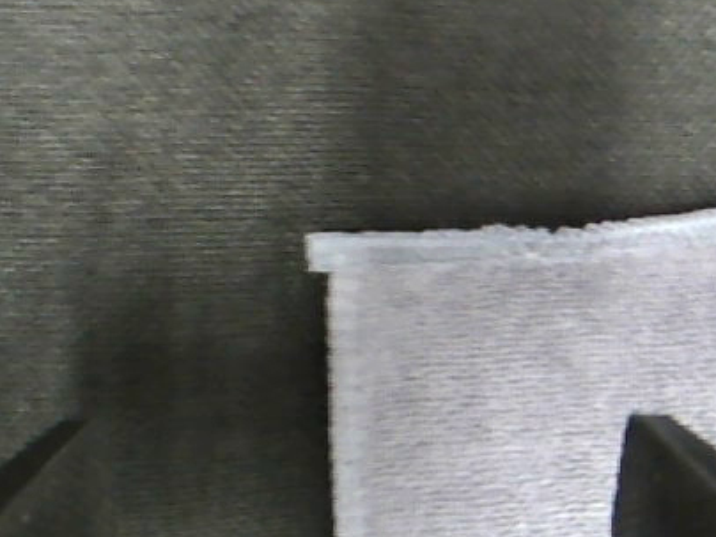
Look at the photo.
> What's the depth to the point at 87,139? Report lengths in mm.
155
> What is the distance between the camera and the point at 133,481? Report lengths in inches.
6.0
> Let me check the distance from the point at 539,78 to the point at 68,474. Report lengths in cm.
10.4
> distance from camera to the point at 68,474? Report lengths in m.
0.102
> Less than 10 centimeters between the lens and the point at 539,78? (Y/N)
N
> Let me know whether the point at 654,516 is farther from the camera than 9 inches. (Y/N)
N
